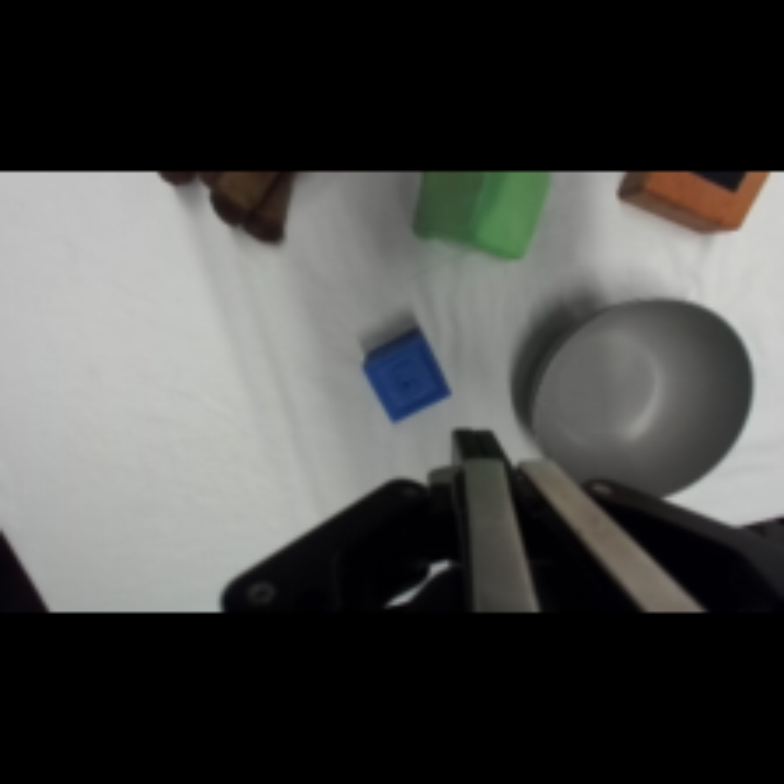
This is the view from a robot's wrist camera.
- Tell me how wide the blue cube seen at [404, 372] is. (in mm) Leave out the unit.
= 55
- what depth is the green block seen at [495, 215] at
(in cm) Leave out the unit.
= 32.2
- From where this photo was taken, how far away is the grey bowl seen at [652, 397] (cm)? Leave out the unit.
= 40.2
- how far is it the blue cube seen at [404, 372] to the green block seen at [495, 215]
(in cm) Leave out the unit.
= 14.0
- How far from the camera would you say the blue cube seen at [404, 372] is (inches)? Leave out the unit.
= 13.7
